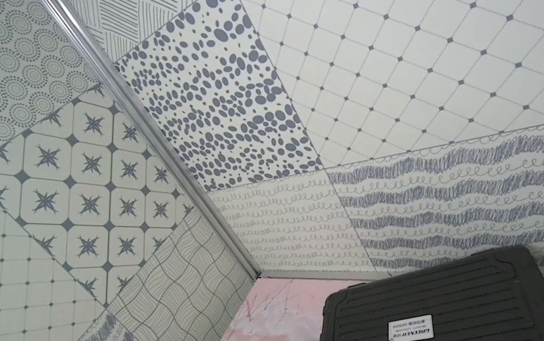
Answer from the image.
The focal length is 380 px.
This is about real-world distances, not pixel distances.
The direct distance between the point at <29, 316> and the point at <280, 47> works out to 634 millimeters.
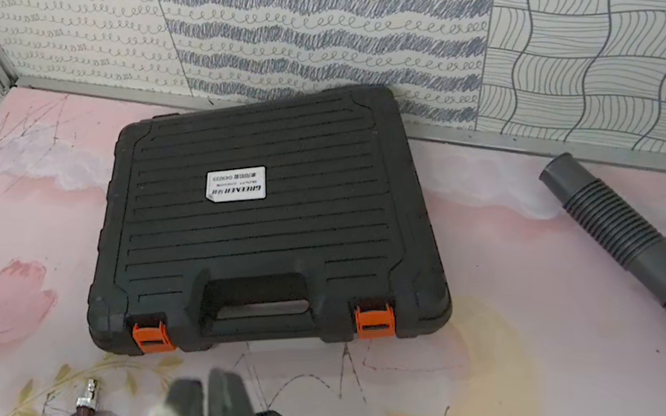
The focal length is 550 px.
The direct distance between the point at <424, 217> and the point at <580, 391> works out to 187 millimeters.
